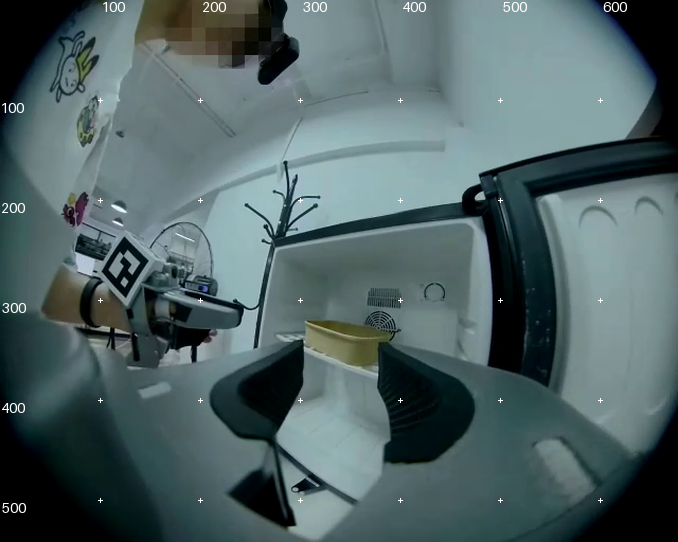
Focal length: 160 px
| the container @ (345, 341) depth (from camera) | 24 centimetres |
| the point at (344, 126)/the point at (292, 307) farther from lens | The point at (344, 126) |
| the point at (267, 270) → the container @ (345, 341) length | 24 centimetres |
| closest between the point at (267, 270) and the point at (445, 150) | The point at (267, 270) |
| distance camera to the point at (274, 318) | 34 centimetres |
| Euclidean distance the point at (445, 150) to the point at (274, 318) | 117 centimetres |
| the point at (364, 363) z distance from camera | 22 centimetres |
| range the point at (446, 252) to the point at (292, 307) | 34 centimetres |
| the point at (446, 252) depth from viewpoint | 20 centimetres |
